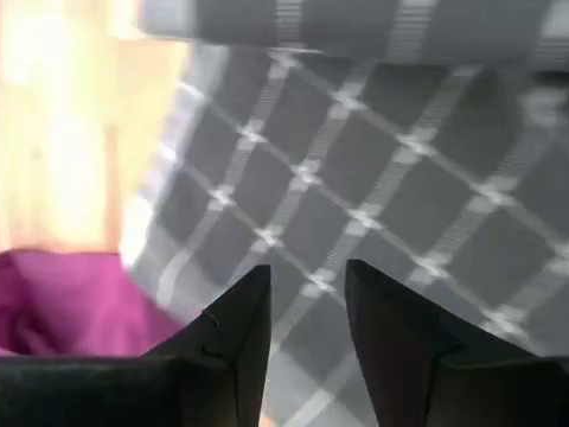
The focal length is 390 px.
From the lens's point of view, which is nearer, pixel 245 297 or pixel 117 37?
pixel 245 297

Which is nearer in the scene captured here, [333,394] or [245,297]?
[245,297]

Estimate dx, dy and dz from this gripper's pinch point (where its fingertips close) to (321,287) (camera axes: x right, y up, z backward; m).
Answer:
(0.011, -0.015, -0.072)

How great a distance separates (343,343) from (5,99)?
0.955 feet

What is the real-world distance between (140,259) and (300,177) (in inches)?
4.95

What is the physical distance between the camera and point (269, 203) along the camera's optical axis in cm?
18.4

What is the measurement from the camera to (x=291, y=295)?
19.1 cm

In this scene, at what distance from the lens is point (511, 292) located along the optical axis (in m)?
0.147

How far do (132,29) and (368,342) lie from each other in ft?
0.657

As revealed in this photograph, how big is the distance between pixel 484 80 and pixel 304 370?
15.4 cm

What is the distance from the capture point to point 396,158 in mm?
153

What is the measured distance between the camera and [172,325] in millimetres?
238

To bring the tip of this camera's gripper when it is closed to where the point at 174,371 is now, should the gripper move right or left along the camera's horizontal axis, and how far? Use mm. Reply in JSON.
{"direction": "left", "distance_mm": 17}

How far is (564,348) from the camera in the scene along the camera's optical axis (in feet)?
0.465

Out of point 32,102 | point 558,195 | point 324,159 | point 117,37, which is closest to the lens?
point 558,195

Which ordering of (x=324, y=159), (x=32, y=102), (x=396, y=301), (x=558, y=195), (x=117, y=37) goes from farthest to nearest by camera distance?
(x=32, y=102)
(x=117, y=37)
(x=324, y=159)
(x=558, y=195)
(x=396, y=301)

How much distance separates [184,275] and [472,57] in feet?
0.578

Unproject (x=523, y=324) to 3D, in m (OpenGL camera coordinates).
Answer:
(0.091, -0.042, -0.147)

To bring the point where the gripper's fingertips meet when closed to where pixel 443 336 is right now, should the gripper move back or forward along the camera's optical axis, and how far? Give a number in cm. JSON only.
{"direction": "back", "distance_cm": 4.5}

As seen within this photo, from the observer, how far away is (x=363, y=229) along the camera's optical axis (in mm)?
166

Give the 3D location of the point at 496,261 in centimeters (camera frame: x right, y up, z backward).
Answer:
(8.0, -1.8, -14.7)

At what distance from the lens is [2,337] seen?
0.265 metres

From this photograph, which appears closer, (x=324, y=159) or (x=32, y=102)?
(x=324, y=159)

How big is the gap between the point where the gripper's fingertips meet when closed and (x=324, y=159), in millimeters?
73

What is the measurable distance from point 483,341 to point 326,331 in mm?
129

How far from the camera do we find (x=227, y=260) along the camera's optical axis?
0.670 feet

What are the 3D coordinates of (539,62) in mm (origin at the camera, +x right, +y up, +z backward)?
(80, 47, -122)
